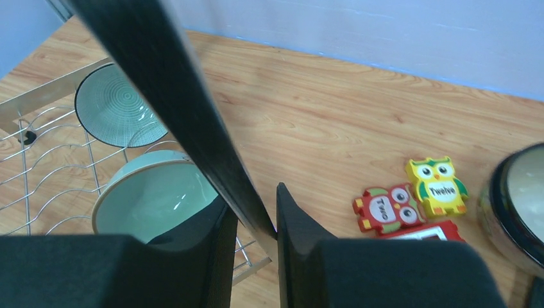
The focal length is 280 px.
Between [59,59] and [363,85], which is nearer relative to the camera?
[363,85]

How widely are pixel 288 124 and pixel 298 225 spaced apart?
0.32 metres

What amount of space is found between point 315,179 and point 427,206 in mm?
130

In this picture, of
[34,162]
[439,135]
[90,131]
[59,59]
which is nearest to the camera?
[90,131]

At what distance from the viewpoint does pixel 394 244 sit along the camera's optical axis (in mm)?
34

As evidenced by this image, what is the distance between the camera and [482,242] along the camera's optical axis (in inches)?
11.57

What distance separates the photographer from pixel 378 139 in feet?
1.22

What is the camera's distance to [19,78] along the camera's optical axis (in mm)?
520

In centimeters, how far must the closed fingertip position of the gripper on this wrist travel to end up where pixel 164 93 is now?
10.5

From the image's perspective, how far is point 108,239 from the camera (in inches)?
1.33

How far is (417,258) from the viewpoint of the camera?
3.3 cm

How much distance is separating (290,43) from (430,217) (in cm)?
33.9

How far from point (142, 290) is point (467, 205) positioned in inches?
14.79

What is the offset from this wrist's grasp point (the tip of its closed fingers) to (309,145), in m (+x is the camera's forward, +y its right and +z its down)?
(0.231, 0.061, -0.029)

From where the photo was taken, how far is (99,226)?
0.23 m

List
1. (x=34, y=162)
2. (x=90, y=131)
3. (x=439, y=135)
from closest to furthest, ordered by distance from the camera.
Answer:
(x=90, y=131), (x=439, y=135), (x=34, y=162)

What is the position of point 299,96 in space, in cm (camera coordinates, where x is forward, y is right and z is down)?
(42.5, 4.7, -8.6)

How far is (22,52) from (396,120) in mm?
756

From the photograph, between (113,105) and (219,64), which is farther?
(219,64)

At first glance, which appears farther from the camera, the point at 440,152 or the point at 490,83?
the point at 490,83

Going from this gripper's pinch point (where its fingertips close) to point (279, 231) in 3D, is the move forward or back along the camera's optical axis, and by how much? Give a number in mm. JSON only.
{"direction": "back", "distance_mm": 66}

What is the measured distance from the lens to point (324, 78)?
0.44 metres

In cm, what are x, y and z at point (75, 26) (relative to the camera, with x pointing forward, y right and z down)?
(58.7, -41.7, -27.0)

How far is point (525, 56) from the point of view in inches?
13.38

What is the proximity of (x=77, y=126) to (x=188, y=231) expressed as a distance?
1.548 ft

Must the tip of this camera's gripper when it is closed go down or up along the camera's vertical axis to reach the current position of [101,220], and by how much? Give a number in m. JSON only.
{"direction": "down", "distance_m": 0.037}

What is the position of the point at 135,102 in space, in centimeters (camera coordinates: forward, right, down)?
(35.3, -17.2, -6.3)
